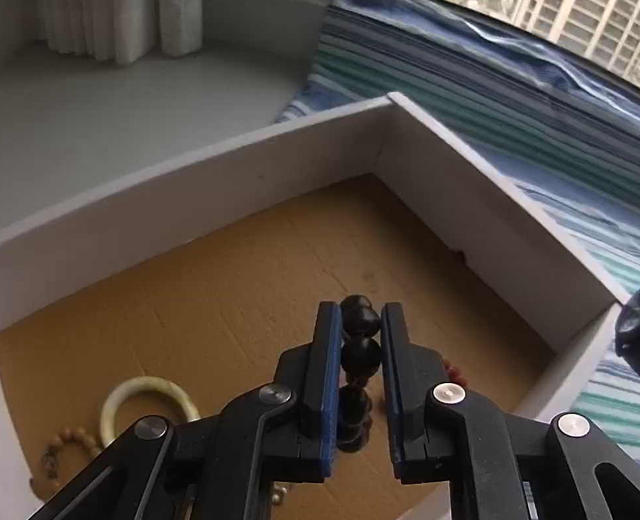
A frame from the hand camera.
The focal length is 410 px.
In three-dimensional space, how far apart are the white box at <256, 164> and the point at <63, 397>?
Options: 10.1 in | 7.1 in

10.1 in

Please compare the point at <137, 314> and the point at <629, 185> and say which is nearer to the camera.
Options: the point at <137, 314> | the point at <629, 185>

the point at <137, 314>

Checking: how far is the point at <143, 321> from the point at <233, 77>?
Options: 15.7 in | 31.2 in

15.7 in

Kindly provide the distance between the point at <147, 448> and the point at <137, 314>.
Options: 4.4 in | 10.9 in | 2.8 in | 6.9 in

10.9 in

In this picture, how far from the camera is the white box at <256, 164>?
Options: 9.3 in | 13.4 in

13.4 in

